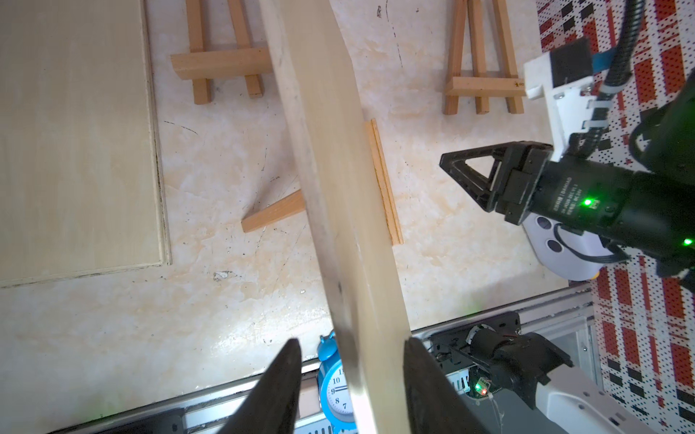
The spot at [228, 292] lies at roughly 37.8 centimetres from the camera.
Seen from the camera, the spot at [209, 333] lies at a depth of 37.1 centimetres.
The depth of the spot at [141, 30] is 35.2 centimetres.
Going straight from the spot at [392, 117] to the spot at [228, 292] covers 39.4 centimetres.
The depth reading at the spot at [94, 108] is 33.9 centimetres.
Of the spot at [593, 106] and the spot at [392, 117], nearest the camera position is the spot at [593, 106].
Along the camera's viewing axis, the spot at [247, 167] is 38.9 centimetres out.
